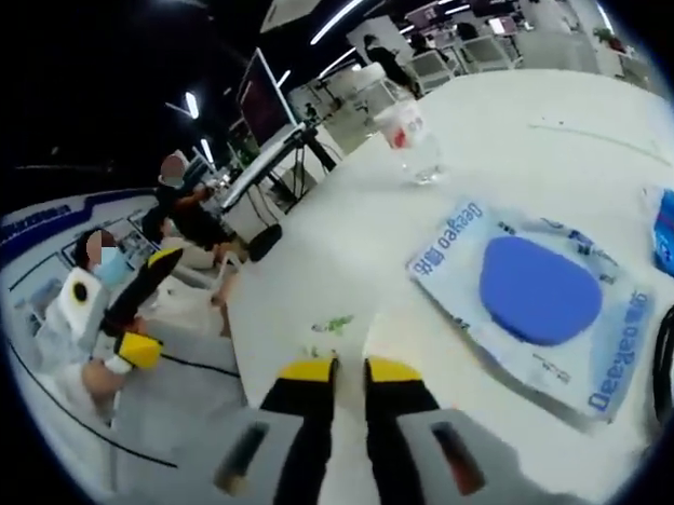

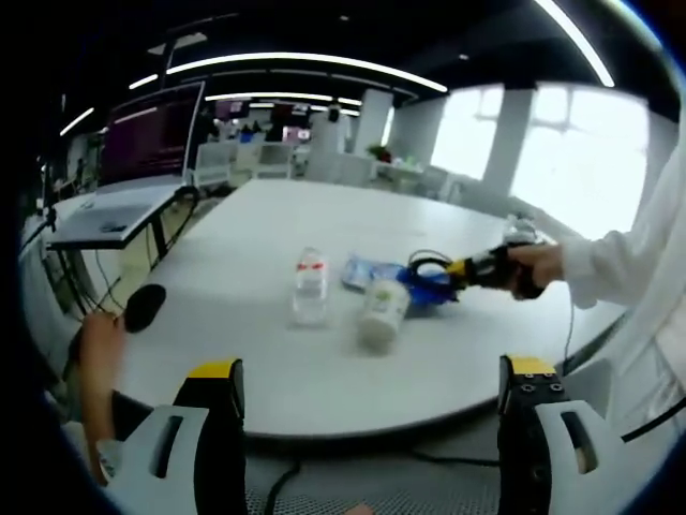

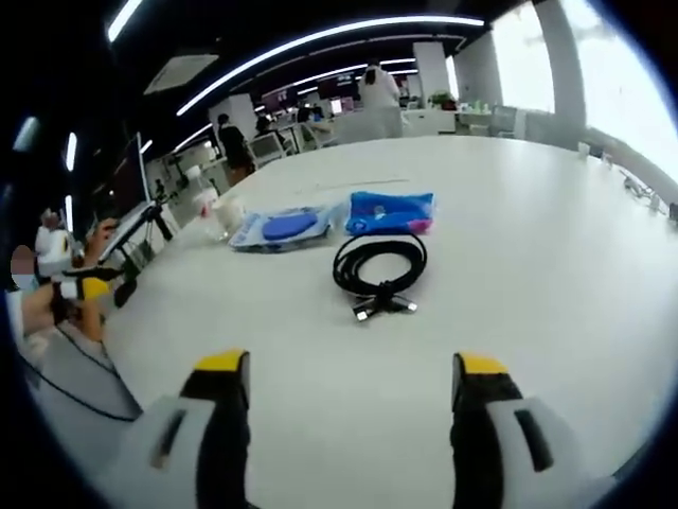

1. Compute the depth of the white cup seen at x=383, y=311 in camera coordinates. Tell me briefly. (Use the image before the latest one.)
Around 30.0 cm.
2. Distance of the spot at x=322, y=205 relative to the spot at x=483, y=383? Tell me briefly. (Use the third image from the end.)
Just about 40.8 cm.
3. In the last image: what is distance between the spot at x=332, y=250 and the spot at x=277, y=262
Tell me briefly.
8.6 cm
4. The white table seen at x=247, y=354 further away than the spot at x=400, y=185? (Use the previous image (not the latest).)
No
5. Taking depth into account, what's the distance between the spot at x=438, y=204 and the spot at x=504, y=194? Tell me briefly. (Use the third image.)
15.3 cm or so.
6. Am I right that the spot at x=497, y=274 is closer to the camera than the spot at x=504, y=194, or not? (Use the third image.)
Yes
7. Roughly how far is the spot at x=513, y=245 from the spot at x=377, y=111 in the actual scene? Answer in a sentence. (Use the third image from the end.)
That's roughly 21.3 cm.
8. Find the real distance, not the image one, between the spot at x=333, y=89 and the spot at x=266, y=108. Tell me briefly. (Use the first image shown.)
Roughly 550.5 cm in a straight line.
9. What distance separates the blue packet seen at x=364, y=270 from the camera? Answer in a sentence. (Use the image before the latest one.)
The depth is 46.1 cm.
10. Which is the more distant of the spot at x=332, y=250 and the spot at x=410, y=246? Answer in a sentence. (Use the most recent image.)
The spot at x=332, y=250 is farther.
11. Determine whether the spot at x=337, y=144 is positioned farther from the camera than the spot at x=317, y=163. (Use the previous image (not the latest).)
Yes
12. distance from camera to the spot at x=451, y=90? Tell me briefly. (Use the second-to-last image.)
344.2 cm or so.
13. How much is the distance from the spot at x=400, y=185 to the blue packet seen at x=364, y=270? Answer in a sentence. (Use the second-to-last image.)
It comes to 313.0 cm.
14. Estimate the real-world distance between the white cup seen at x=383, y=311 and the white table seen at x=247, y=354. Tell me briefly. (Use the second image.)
Looks like 19.2 cm.
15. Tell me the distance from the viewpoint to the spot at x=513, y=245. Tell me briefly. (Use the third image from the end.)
Approximately 14.2 cm.
